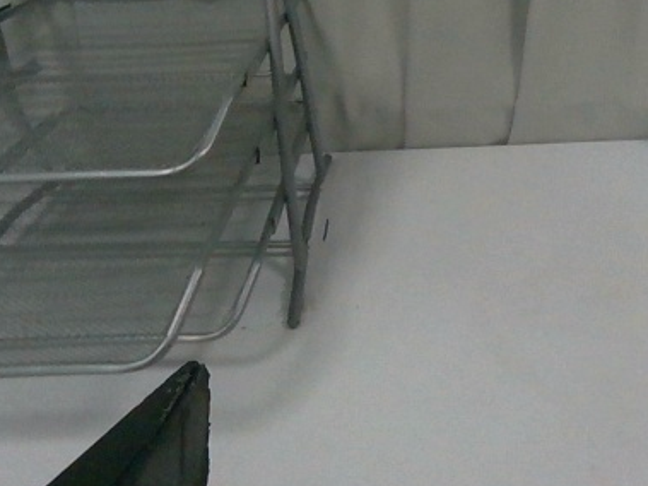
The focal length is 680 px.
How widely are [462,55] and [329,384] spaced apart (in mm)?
379

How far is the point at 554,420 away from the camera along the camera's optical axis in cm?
42.0

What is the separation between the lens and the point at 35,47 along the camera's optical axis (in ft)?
2.25

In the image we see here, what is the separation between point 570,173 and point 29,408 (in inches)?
20.10

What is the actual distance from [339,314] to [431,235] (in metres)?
0.13

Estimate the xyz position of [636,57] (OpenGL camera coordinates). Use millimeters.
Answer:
(321, 191, -660)

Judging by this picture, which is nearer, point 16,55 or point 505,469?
point 505,469

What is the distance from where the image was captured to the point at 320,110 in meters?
0.72

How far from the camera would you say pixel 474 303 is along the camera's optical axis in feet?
1.70

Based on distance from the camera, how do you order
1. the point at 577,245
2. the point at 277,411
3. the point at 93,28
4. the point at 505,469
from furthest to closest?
the point at 93,28 > the point at 577,245 > the point at 277,411 > the point at 505,469

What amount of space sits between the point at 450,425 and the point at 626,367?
0.13 m

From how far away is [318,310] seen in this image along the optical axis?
52.9 centimetres

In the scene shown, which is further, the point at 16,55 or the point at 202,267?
the point at 16,55

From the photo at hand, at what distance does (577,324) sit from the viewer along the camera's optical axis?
0.49 meters

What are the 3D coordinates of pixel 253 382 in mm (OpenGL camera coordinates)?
(-46, -94, -473)

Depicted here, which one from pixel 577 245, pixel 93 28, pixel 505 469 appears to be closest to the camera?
pixel 505 469

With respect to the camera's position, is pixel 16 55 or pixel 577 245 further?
pixel 16 55

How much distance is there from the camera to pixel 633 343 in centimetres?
46.7

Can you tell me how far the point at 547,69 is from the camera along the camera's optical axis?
0.68 m

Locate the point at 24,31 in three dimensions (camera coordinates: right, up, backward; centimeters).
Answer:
(-28.3, 20.2, -67.4)

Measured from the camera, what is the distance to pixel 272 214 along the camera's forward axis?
1.814 feet

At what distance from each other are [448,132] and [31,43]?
0.42 m

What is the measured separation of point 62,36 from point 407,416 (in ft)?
1.62
